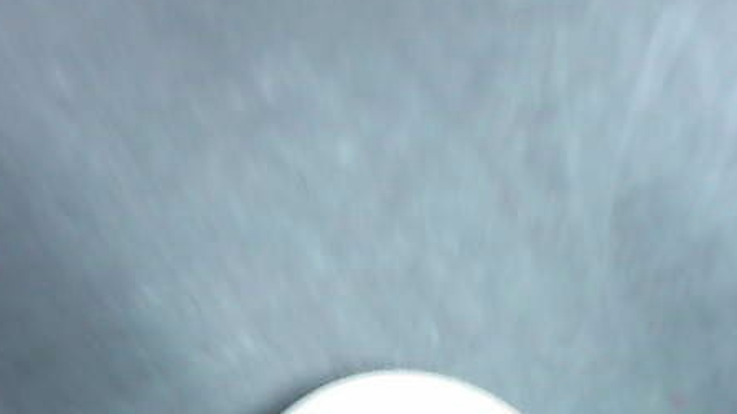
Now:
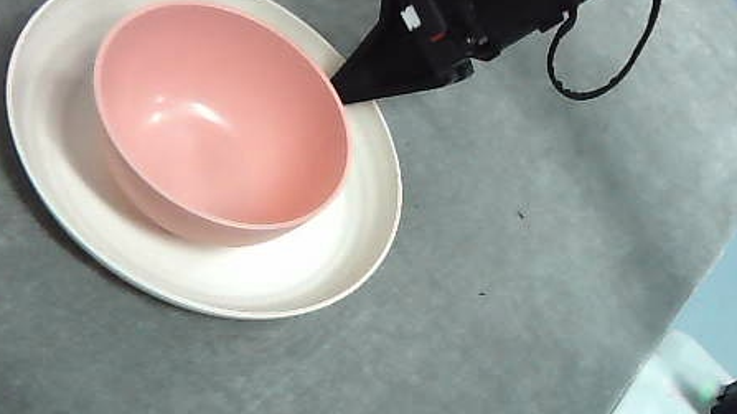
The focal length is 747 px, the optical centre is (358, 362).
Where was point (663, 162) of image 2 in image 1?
out of view
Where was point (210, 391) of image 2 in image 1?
out of view
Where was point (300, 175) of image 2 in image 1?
out of view
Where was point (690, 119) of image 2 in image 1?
out of view
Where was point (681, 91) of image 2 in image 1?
out of view
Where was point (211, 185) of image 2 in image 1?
out of view
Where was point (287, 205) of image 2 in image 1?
out of view
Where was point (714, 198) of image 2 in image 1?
out of view
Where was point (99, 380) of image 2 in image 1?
out of view
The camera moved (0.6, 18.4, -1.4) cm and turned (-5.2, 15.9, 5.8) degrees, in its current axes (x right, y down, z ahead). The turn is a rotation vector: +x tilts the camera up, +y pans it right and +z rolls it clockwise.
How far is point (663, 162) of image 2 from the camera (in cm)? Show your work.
In image 1: out of view, so can't triangulate
Depth by eye ≈ 61.9 cm
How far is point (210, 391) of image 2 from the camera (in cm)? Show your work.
In image 1: out of view, so can't triangulate
Depth by eye ≈ 35.0 cm
